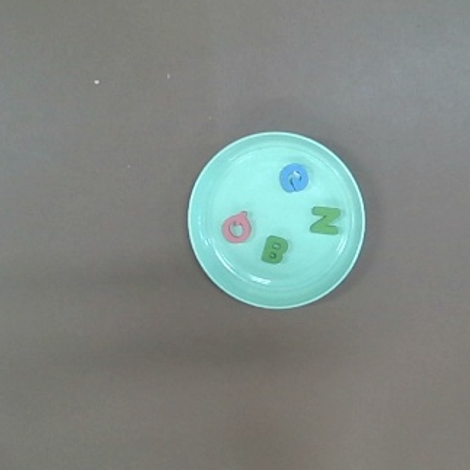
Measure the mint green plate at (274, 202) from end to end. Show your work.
Real size ≈ 19.8 cm
Edge pixels: (188, 220), (364, 220)
Size in the image = 364 - 188 = 176 px
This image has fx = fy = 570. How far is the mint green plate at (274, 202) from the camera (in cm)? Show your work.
Distance = focal length · real size / size in the image = 570 · 19.8 / 176 = 64.1 cm
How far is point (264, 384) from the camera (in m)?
0.700
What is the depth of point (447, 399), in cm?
69.5
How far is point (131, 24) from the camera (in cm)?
61.3
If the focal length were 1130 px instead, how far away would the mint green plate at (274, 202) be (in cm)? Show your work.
Distance = focal length · real size / size in the image = 1130 · 19.8 / 176 = 127.1 cm
